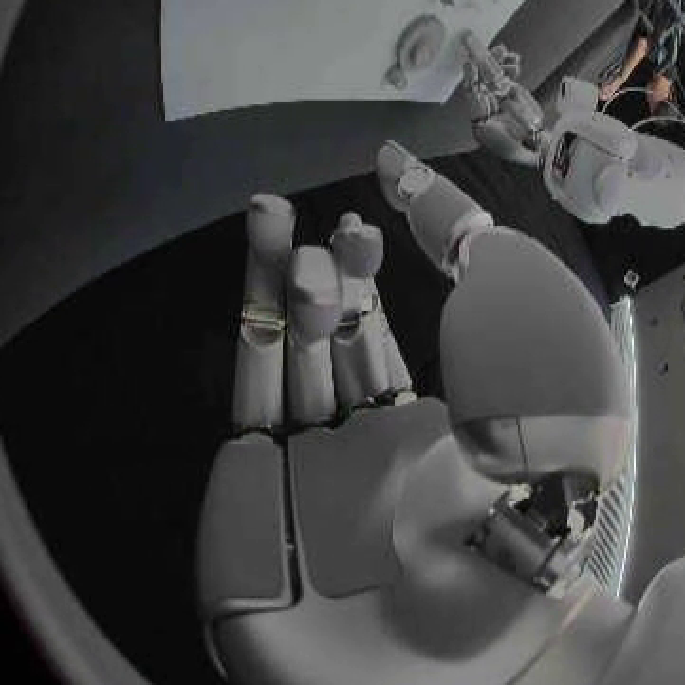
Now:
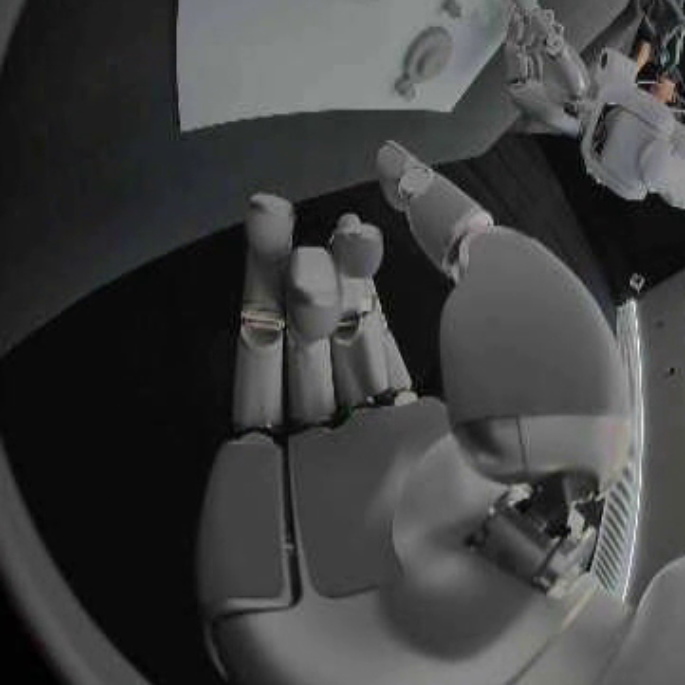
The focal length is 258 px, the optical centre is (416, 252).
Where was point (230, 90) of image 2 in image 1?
[216, 78]
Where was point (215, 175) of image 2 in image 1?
[202, 166]
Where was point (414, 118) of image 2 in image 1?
[407, 110]
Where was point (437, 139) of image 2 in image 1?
[431, 131]
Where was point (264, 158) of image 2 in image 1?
[253, 149]
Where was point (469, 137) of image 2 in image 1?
[464, 130]
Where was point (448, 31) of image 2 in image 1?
[441, 19]
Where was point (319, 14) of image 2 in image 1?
[307, 0]
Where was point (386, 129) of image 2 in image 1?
[378, 120]
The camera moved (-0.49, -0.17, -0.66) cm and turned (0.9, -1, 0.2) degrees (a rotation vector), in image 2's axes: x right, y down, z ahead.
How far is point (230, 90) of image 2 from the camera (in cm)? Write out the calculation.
In image 1: (216, 78)
Lens distortion: too large to triangulate
Depth by eye ≈ 14.9 cm
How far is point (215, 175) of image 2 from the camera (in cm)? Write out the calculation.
In image 1: (202, 166)
Lens distortion: too large to triangulate
Depth by eye ≈ 20.4 cm
